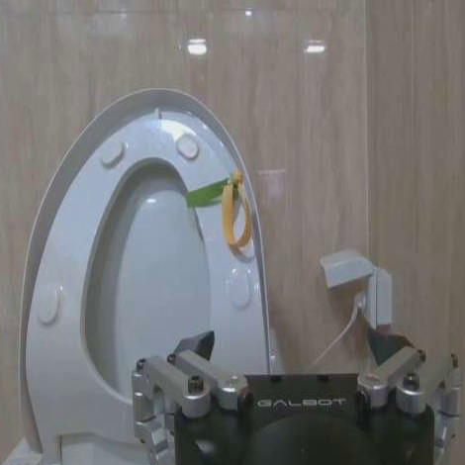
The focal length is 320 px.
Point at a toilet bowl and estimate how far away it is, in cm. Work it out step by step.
Position in the image: (133, 271)
Edge pixels: (24, 281), (264, 281)
Span in pixels = 264 - 24 = 240 px
True span ≈ 40.3 cm
Depth = focal length × true span / span in pixels = 320 × 40.3 / 240 = 53.7 cm
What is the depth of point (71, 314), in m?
0.49
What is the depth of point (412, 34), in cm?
59.8
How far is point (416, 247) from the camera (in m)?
0.60
